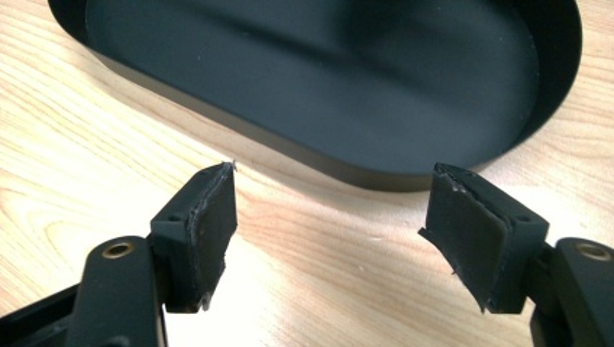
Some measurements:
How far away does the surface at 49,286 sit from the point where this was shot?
16.0 centimeters
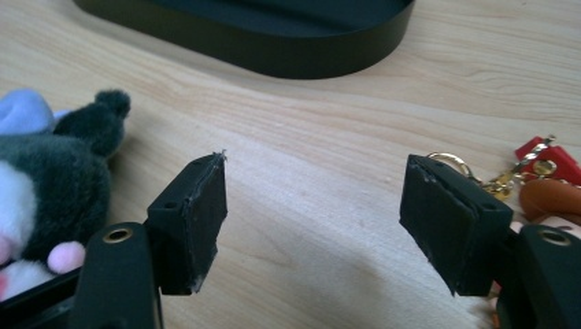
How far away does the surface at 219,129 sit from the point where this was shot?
16.4 centimeters
